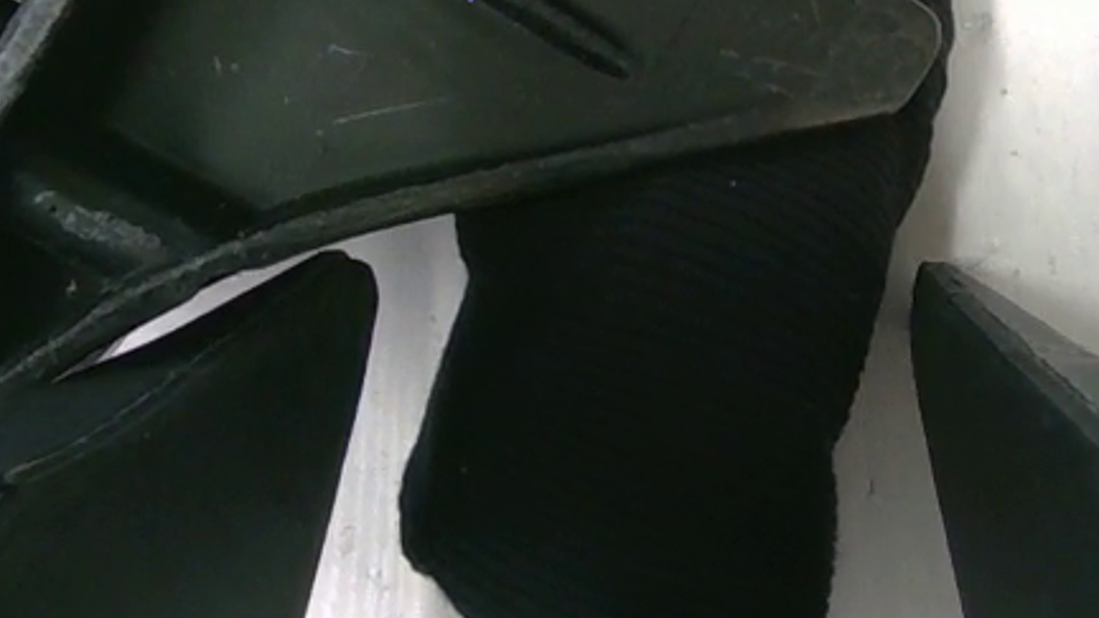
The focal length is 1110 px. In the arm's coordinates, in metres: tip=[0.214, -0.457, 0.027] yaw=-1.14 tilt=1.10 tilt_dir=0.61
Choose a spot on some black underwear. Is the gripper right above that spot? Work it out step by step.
Black underwear: at (670, 425)
Spot straight below the gripper: (635, 283)
Offset right in the picture ≈ 0.015 m
Offset up in the picture ≈ -0.018 m
Picture right, in the arm's axes = (cos(yaw), sin(yaw)) = (cos(-1.14), sin(-1.14)) = (0.418, -0.909)
Picture up, in the arm's axes = (-sin(yaw), cos(yaw)) = (0.909, 0.418)
Move = offset right × picture right + offset up × picture up = 0.015 × (0.418, -0.909) + (-0.018) × (0.909, 0.418) = (-0.010, -0.021) m
Target = tip + move = (0.214, -0.457) + (-0.010, -0.021) = (0.204, -0.478) m
Length of the move = √((-0.010)² + (-0.021)²) = 0.023 m
Lined up (within 0.02 m)? 0.023 ≥ 0.02, so no
